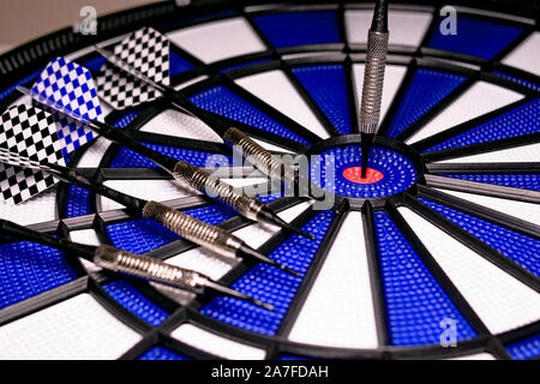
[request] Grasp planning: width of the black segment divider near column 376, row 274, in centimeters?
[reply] about 0.4 cm
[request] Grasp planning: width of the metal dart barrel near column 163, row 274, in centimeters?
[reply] about 0.6 cm
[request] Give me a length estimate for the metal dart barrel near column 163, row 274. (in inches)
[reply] about 2.6 in
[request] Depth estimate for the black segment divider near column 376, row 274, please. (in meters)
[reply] about 0.373 m
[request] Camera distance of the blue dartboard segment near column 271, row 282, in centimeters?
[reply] about 37.3 cm
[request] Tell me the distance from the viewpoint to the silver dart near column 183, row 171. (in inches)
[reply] about 15.9 in
